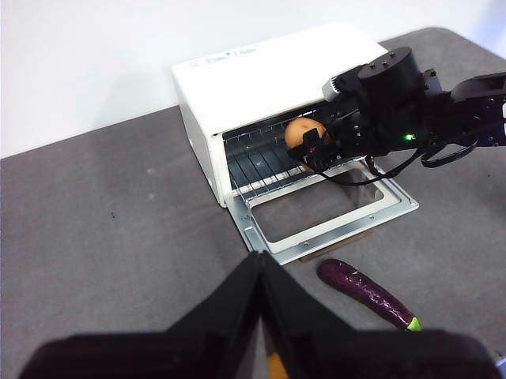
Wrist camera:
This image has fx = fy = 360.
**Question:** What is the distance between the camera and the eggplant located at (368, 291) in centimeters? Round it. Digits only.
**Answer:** 52

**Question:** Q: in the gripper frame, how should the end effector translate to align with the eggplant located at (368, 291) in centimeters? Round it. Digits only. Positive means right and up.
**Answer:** (16, -25)

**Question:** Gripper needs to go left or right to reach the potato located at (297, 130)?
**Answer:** right

